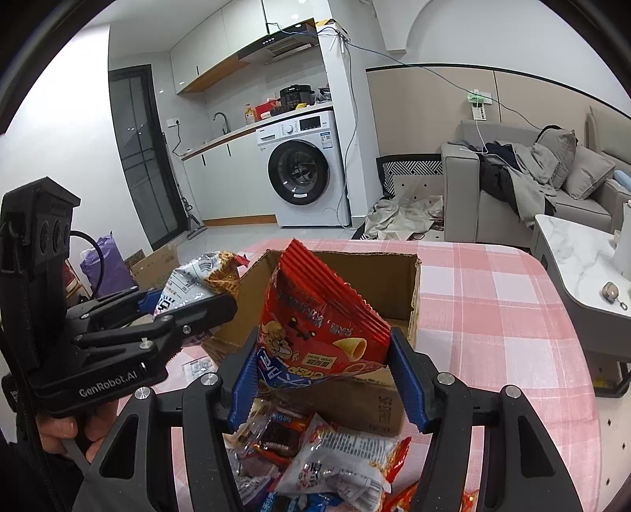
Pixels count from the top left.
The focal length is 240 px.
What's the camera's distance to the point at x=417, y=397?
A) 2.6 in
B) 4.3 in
A
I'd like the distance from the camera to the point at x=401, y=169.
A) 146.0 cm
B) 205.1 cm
B
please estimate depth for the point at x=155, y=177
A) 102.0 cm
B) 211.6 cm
B
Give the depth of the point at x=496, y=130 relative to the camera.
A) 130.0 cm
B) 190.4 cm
A
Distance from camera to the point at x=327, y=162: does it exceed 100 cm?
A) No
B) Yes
B
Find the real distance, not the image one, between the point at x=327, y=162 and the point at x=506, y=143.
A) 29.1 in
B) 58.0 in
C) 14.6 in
B
